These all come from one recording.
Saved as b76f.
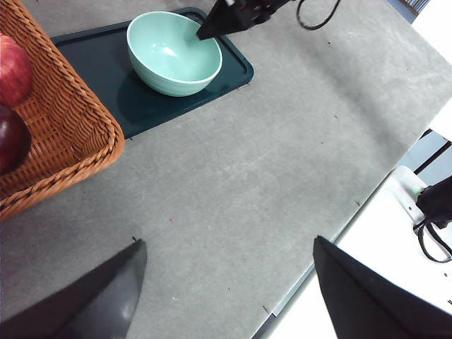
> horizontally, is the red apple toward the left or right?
Left
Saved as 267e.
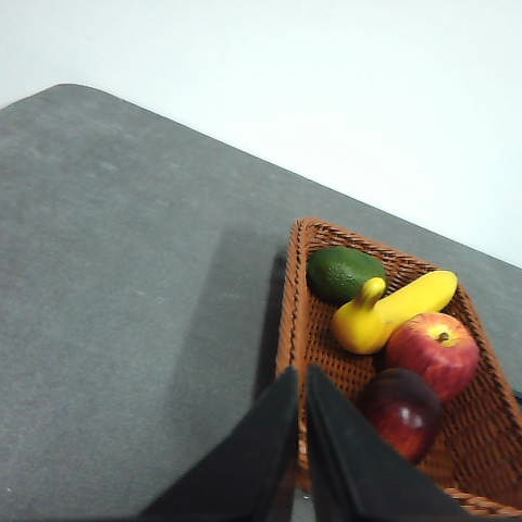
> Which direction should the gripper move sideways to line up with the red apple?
Right
